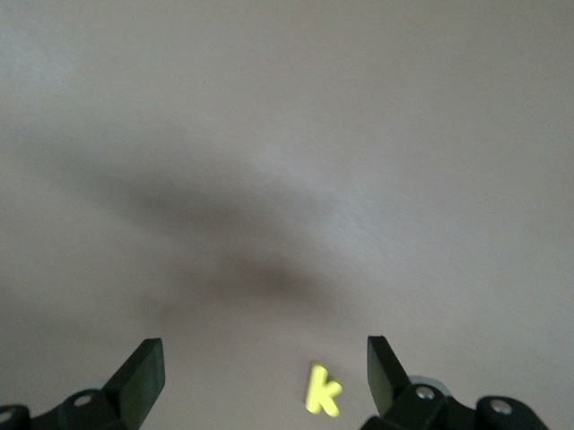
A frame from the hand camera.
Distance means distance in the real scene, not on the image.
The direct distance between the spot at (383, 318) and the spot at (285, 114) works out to sixteen centimetres.
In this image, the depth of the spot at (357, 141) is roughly twenty-four centimetres.
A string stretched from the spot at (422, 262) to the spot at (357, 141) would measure ten centimetres.
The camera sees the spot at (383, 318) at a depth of twenty-five centimetres.
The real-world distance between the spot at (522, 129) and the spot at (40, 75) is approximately thirty-three centimetres.
